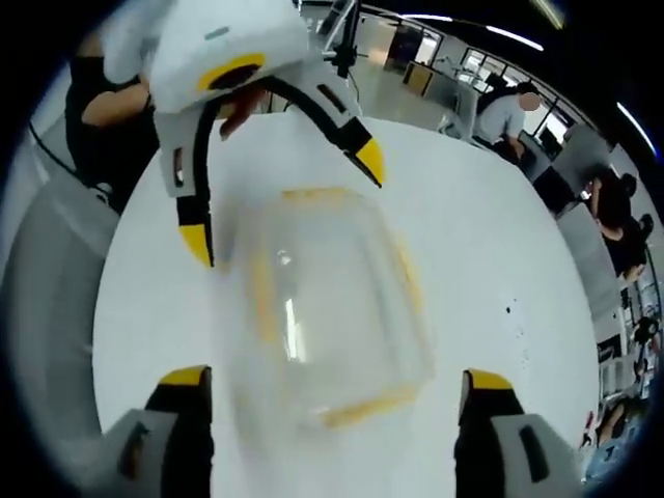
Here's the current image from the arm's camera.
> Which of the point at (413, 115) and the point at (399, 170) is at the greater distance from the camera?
I think the point at (413, 115).
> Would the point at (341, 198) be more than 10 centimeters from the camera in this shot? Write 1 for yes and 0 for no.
1
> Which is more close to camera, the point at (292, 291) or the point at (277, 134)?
The closer one is the point at (292, 291).
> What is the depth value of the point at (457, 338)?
Approximately 21.9 centimeters.
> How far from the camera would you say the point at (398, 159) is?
It's 36.6 centimeters away.
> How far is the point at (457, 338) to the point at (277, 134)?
It's about 44.1 centimeters.
